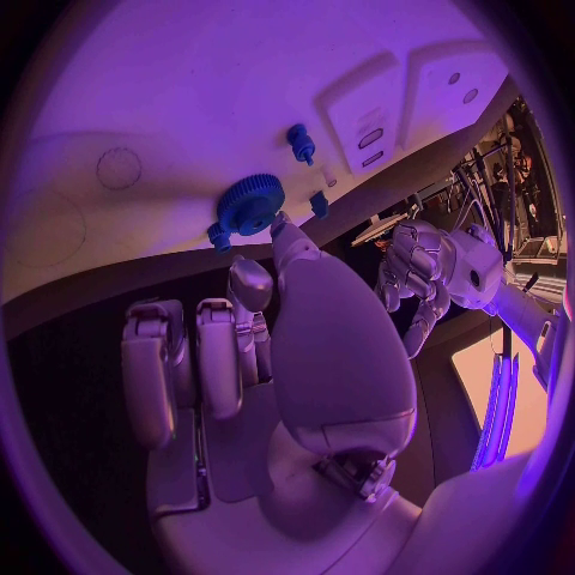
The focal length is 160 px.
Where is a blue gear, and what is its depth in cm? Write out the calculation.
Pixel: (250, 204)
Endpoints: (220, 225), (281, 185)
Apparent span = √((281 - 220)² + (225 - 185)²) = 73 px
Physical span ≈ 5.6 cm
Depth = focal length × physical span / apparent span = 160 × 5.6 / 73 = 12.3 cm
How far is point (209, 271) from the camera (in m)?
0.275
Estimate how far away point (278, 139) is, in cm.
8.5
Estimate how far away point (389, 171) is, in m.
0.193
